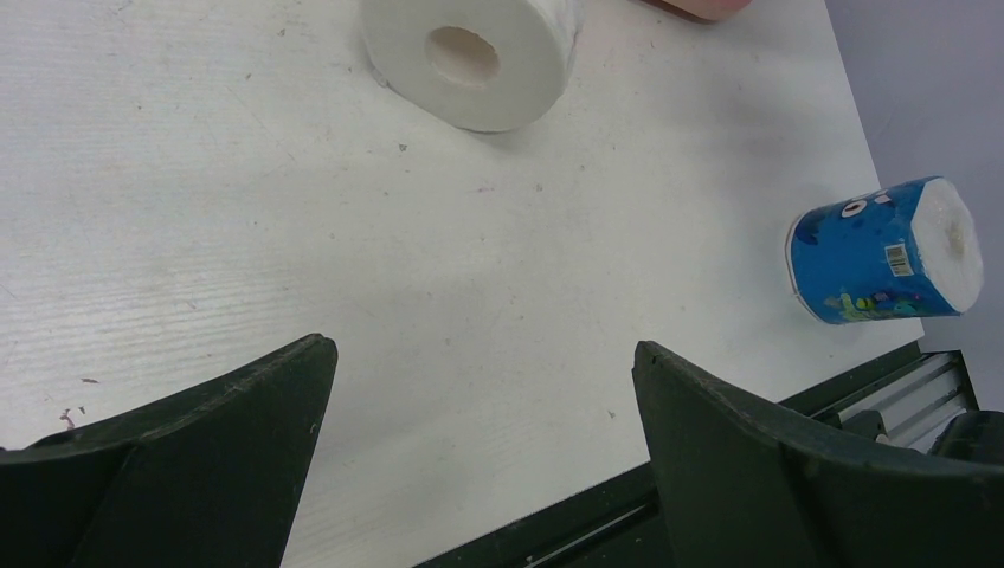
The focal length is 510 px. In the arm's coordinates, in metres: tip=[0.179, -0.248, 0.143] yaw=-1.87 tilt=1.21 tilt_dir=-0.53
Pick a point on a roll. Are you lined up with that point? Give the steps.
Roll: pixel (471, 56)
Going straight down, the gripper lands at: (358, 379)
Error right in the picture ~ 0.030 m
Error up in the picture ~ 0.163 m
Picture right, in the arm's axes = (cos(yaw), sin(yaw)) = (cos(-1.87), sin(-1.87)) = (-0.295, -0.956)
Picture up, in the arm's axes = (-sin(yaw), cos(yaw)) = (0.956, -0.295)
Move = error right * picture right + error up * picture up = 0.030 * (-0.295, -0.956) + 0.163 * (0.956, -0.295) = (0.147, -0.077) m
New position = tip + move = (0.179, -0.248) + (0.147, -0.077) = (0.326, -0.325) m
Length of the move = sqrt(0.147**2 + (-0.077)**2) = 0.166 m
Lined up (within 0.02 m)? 0.166 >= 0.02, so no
